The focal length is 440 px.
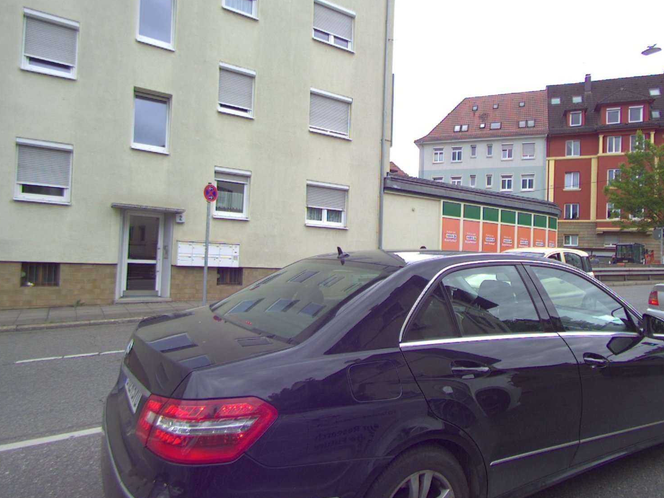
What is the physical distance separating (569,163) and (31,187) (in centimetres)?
4948

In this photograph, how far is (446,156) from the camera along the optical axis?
170 ft

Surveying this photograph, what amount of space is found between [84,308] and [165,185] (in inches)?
142

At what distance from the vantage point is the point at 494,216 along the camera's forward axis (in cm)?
1900

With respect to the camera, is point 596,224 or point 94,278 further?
point 596,224

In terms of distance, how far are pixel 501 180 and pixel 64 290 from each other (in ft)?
167

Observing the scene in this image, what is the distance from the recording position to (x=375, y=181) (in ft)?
51.1

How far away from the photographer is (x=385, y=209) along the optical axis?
52.1ft

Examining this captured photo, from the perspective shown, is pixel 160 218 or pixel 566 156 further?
pixel 566 156

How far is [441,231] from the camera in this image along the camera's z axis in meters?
17.3

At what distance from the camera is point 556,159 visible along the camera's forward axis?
47.5 metres

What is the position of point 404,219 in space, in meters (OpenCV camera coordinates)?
(2.69, -1.06, 16.35)

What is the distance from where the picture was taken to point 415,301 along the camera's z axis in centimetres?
364

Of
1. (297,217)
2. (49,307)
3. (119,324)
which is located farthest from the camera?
(297,217)

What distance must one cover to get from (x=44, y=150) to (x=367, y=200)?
937 cm

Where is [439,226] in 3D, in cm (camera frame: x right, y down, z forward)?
(423, -86, 1724)

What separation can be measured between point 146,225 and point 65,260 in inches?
216

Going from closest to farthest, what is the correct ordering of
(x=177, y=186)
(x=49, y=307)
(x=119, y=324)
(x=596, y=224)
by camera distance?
(x=119, y=324)
(x=49, y=307)
(x=177, y=186)
(x=596, y=224)

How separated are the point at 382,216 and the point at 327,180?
8.45 ft

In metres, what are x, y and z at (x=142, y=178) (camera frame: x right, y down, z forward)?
(-4.93, -1.76, 11.58)

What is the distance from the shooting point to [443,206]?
1736 cm

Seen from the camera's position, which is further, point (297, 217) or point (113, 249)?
point (297, 217)

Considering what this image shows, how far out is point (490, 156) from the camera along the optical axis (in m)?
50.0
